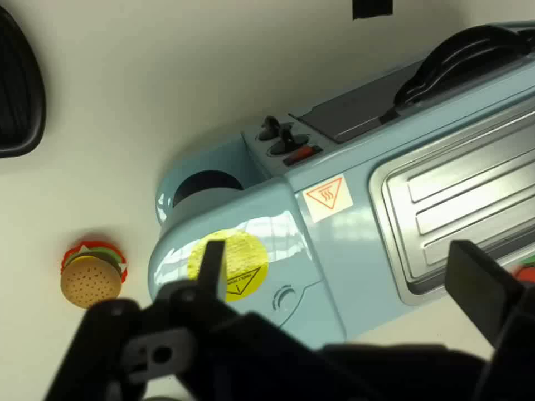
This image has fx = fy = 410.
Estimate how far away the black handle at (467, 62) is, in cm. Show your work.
Physical size: about 3.9 cm
Opposite edges: (454, 34), (475, 78)
Size in the image = sqrt((475 - 454)^2 + (78 - 34)^2) = 49 px
Depth = focal length * physical size / size in the image = 410 * 3.9 / 49 = 32.6 cm
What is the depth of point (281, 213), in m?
0.315
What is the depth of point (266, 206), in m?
0.311
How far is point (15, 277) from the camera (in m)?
0.506
